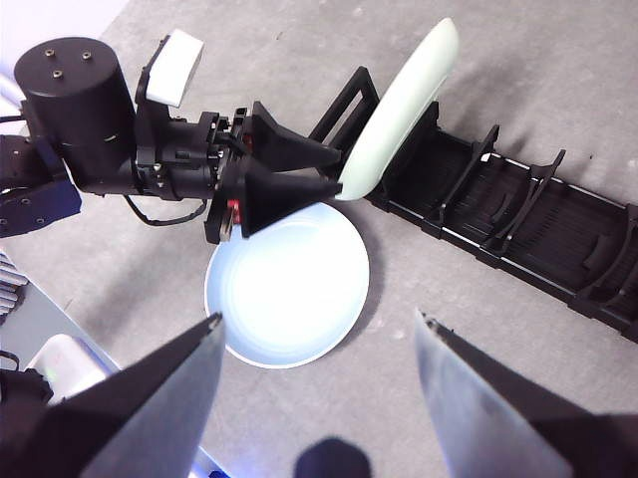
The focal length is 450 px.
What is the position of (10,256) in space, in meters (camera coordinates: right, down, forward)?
(-0.472, 0.028, 0.673)

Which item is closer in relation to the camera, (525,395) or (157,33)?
(525,395)

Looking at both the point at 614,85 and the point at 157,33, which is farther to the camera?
the point at 157,33

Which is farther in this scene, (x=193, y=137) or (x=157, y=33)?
(x=157, y=33)

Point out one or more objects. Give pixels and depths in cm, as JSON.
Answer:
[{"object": "blue plate", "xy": [290, 289], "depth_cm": 52.7}]

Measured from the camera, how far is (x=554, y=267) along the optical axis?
1.470 ft

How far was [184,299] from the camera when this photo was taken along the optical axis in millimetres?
565

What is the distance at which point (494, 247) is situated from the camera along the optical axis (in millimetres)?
457

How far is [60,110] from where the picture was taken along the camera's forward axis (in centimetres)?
28.2

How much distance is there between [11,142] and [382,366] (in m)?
0.376

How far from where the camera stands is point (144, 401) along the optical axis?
0.263 ft

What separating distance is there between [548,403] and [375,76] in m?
0.580

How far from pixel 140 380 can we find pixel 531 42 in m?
0.611

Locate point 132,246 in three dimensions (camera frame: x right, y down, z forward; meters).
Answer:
(-0.267, 0.012, 0.617)

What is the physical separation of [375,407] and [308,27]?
1.770 ft

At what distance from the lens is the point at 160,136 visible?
32.5 cm

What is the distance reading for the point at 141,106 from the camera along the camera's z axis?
1.024 feet

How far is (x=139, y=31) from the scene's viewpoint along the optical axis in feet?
2.567
